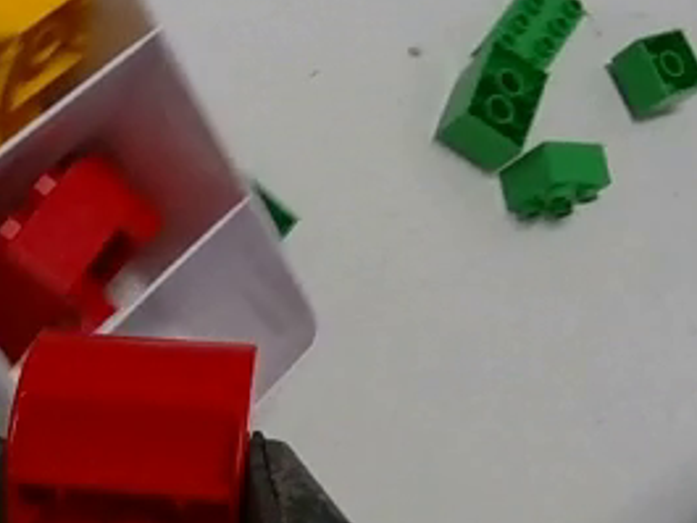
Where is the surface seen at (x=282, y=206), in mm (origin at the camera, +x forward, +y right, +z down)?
(422, -27, -22)

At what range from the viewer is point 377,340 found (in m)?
0.420

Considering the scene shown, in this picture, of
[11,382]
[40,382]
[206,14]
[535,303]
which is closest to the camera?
[40,382]

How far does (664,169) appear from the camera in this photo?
534mm

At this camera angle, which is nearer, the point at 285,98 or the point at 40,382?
the point at 40,382

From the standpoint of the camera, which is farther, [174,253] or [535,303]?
[535,303]

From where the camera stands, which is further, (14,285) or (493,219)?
(493,219)

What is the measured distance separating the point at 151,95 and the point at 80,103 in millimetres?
33

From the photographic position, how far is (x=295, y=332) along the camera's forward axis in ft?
1.068

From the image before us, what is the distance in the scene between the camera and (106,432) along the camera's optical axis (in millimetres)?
131

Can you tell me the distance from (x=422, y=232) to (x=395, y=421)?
8.5cm

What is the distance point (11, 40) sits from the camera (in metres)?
0.262

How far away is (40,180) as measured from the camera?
0.261 meters

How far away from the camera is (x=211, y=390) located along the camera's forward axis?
0.445 ft

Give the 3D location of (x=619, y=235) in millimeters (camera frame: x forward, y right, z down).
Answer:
(505, 122, -11)

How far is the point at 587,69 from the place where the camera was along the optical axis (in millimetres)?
534

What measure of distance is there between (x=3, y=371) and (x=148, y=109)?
0.093 m

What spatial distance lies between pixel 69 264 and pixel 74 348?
118mm

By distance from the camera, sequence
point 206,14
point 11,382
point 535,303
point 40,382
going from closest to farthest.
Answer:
point 40,382 < point 11,382 < point 206,14 < point 535,303

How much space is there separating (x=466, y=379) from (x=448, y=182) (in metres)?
0.089

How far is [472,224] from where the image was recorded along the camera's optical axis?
0.465 meters

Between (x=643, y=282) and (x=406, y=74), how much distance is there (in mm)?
144

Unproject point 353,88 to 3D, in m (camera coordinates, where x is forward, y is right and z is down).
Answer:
(0.461, 0.001, -0.074)
